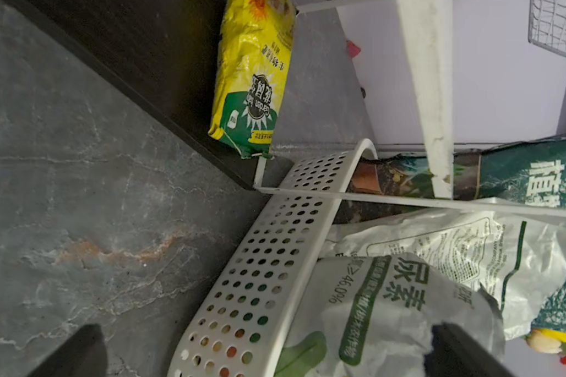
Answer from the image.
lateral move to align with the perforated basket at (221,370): left by 1.0 inches
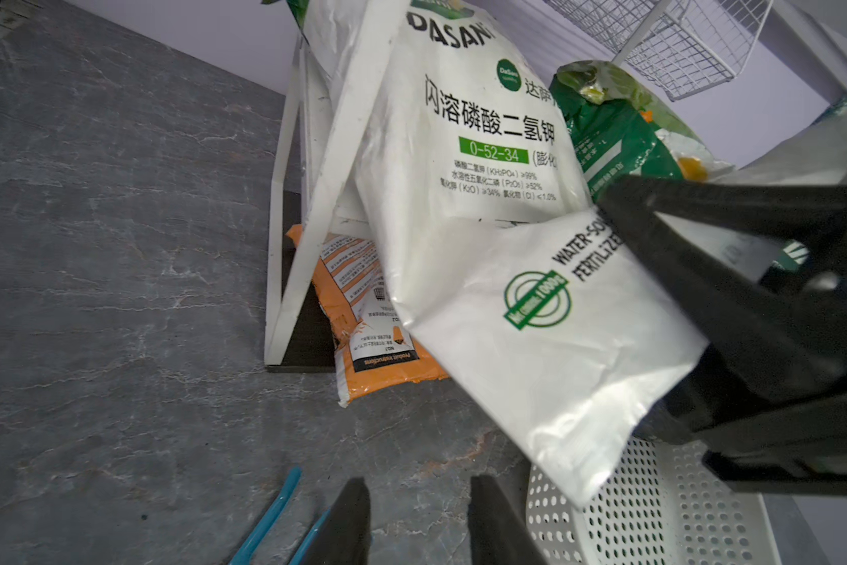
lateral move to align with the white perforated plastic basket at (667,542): right by 10.9 inches
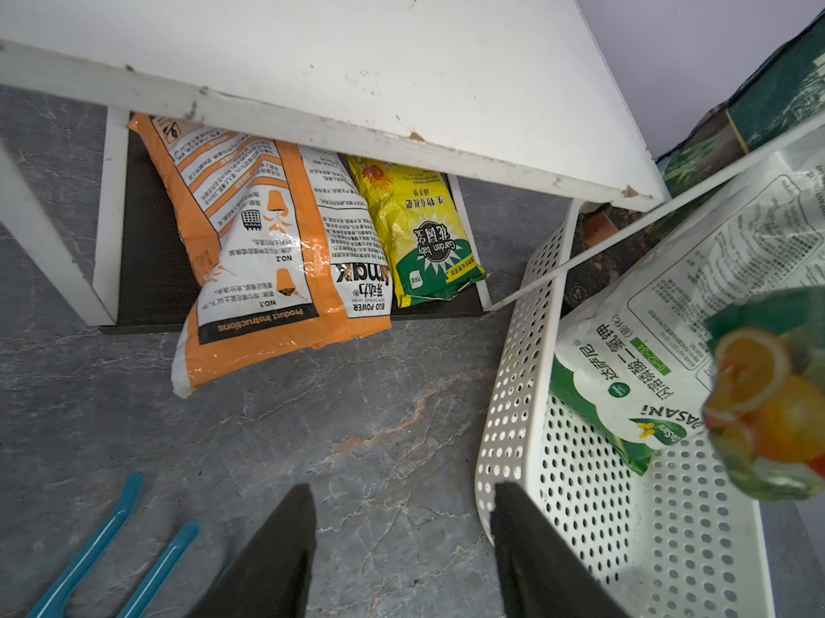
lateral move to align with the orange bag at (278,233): left by 2.6 inches
